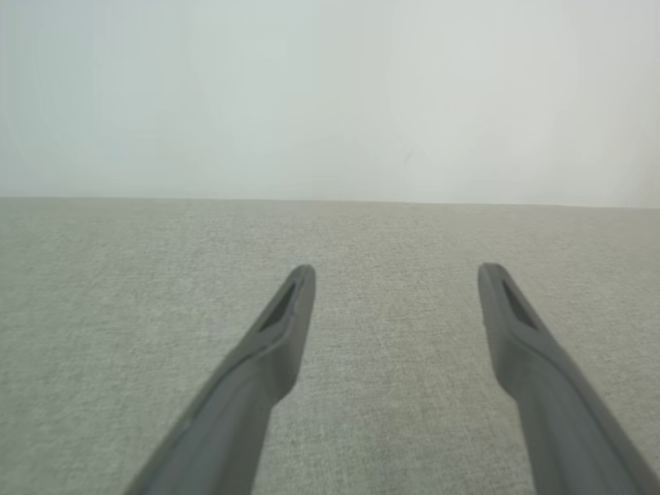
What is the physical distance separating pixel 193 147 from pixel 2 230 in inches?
9.86

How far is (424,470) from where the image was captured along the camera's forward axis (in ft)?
0.50

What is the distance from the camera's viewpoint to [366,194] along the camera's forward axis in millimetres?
570

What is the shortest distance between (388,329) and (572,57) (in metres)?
0.53

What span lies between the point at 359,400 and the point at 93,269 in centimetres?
17.6

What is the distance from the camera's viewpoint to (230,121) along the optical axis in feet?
1.65

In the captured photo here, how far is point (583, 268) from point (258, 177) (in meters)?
0.40

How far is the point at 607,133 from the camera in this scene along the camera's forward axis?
0.58 meters

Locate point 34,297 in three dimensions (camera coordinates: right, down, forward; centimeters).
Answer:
(-15.2, 2.6, 22.6)

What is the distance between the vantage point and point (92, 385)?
0.588ft

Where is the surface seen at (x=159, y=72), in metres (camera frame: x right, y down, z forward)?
(-0.182, -0.189, 0.466)

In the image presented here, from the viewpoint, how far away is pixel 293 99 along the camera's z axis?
49.8 cm

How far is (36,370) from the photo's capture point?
185mm

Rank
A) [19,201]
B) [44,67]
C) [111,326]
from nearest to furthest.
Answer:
[111,326] < [19,201] < [44,67]

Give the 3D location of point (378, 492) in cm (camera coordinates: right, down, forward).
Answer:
(1.8, 9.3, 14.4)

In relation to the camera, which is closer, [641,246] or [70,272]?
[70,272]

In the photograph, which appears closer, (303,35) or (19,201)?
(19,201)

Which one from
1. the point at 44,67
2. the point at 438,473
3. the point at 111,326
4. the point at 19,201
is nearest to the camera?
the point at 438,473

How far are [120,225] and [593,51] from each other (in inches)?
24.04

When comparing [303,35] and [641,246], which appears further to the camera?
[303,35]

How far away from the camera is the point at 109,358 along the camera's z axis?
0.631 ft

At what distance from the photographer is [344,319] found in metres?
0.22

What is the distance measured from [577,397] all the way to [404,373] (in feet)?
0.44
